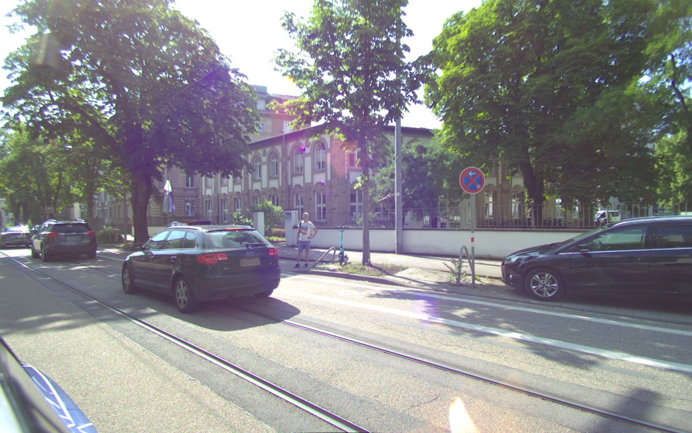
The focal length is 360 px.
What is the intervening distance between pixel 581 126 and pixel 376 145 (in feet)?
33.8

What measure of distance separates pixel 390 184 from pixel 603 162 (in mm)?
9631

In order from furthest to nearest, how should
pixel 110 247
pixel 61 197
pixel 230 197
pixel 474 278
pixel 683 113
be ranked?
pixel 61 197 > pixel 230 197 > pixel 110 247 > pixel 683 113 > pixel 474 278

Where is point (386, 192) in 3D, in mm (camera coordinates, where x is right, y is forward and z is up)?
(2344, 18377, 1137)

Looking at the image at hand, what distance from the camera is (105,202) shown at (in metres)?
62.3

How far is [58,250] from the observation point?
1387 centimetres

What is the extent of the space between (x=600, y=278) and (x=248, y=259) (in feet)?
19.4

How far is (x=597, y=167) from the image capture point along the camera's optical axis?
676 inches

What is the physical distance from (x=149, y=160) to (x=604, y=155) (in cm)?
2617

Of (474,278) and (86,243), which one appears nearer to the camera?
(474,278)

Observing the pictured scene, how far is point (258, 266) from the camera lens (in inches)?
228

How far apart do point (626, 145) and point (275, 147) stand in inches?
903

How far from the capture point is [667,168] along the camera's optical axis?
15.2 meters

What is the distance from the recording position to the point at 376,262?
40.1 ft

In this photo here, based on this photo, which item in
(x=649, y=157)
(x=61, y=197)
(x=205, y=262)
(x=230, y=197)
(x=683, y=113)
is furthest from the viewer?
(x=61, y=197)

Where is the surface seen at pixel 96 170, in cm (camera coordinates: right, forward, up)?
(-2013, 2957, 359)

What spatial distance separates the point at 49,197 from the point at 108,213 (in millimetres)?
18319

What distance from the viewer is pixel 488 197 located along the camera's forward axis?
102 feet

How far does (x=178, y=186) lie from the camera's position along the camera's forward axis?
152ft

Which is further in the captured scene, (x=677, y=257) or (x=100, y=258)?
(x=100, y=258)

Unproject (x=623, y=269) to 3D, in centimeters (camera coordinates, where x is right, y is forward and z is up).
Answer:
(454, 577, -85)

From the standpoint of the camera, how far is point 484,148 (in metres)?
19.6

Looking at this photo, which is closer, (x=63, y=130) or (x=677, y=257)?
(x=677, y=257)
